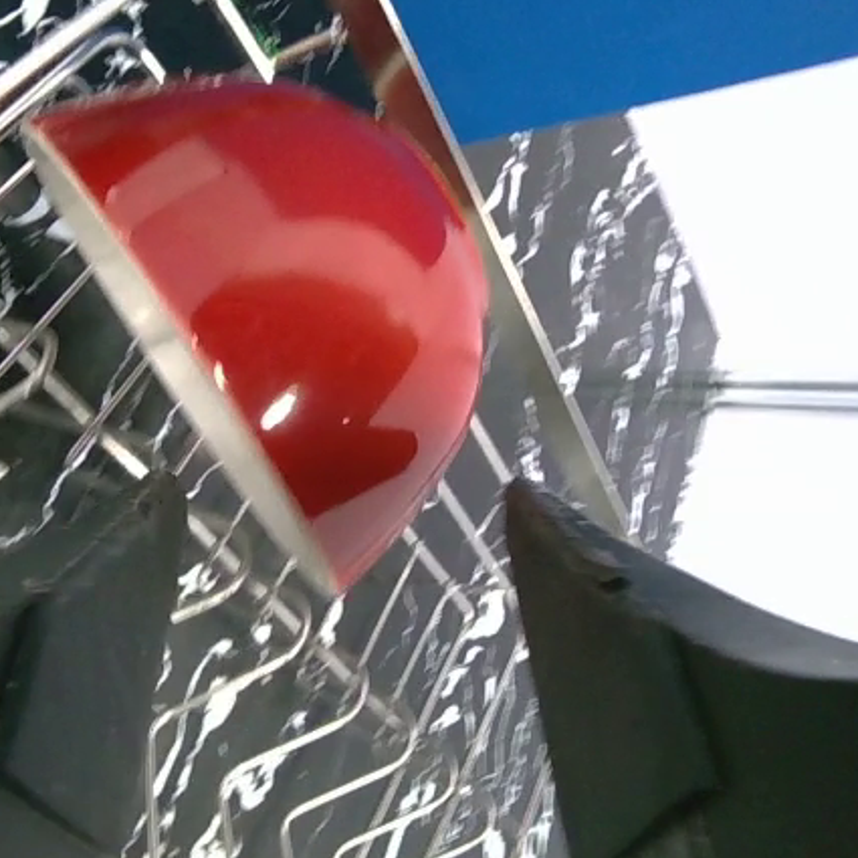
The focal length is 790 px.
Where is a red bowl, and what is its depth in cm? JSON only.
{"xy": [283, 251], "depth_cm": 13.1}
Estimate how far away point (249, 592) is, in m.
0.295
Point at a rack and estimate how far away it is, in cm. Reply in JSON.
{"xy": [455, 816], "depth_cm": 40.7}
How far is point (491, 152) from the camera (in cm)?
41.3
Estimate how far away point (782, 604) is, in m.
0.667
